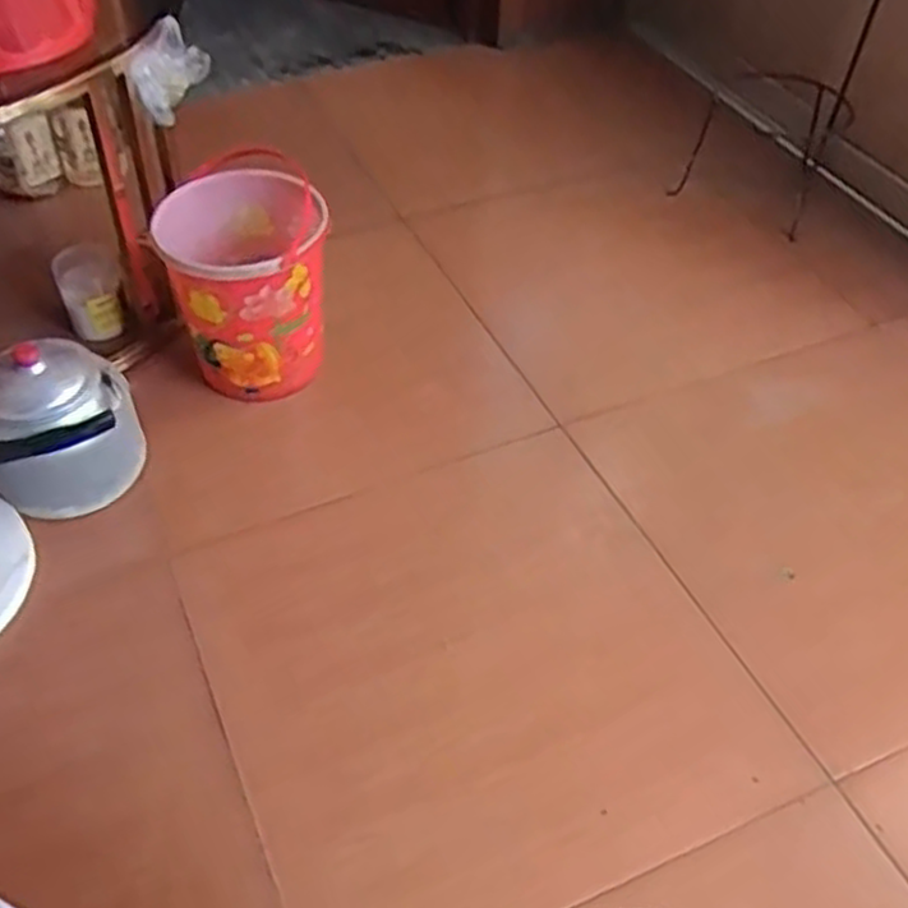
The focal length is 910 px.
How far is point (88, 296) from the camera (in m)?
1.408
